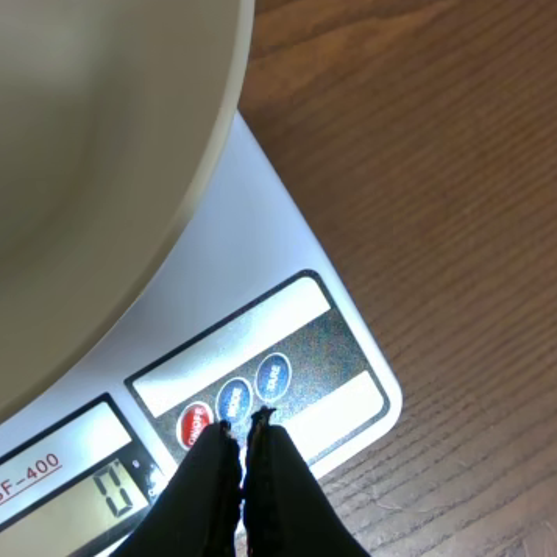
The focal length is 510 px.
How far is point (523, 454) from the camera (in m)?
0.185
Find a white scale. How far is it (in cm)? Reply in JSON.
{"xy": [241, 337], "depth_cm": 15.7}
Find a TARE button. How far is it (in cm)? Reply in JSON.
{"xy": [234, 398], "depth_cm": 15.8}
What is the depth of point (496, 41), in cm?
19.0
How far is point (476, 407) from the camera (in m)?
0.184
